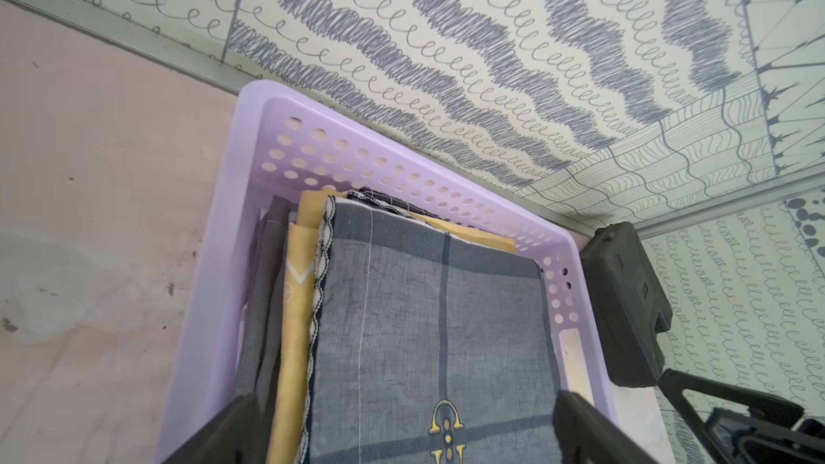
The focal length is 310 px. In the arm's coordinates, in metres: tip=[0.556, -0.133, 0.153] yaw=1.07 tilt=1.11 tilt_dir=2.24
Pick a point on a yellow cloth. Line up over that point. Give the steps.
Yellow cloth: pixel (302, 237)
Where the gripper would land: (314, 414)
Offset right in the picture ≈ -0.017 m
Offset up in the picture ≈ 0.084 m
Picture right, in the arm's axes = (cos(yaw), sin(yaw)) = (cos(1.07), sin(1.07)) = (0.480, 0.877)
Picture up, in the arm's axes = (-sin(yaw), cos(yaw)) = (-0.877, 0.480)
Move = offset right × picture right + offset up × picture up = -0.017 × (0.480, 0.877) + 0.084 × (-0.877, 0.480) = (-0.082, 0.025) m
Goal = tip + move = (0.556, -0.133) + (-0.082, 0.025) = (0.474, -0.108) m
Length of the move = √((-0.082)² + 0.025²) = 0.086 m
Lined up before the move (within 0.02 m)? 0.086 ≥ 0.02, so no
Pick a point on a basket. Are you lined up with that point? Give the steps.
Basket: pixel (296, 148)
Where the gripper would land: (314, 414)
Offset right in the picture ≈ -0.032 m
Offset up in the picture ≈ 0.134 m
Picture right, in the arm's axes = (cos(yaw), sin(yaw)) = (cos(1.07), sin(1.07)) = (0.480, 0.877)
Picture up, in the arm's axes = (-sin(yaw), cos(yaw)) = (-0.877, 0.480)
Move = offset right × picture right + offset up × picture up = -0.032 × (0.480, 0.877) + 0.134 × (-0.877, 0.480) = (-0.133, 0.036) m
Goal = tip + move = (0.556, -0.133) + (-0.133, 0.036) = (0.423, -0.097) m
Length of the move = √((-0.133)² + 0.036²) = 0.138 m
Lined up (within 0.02 m)? 0.138 ≥ 0.02, so no
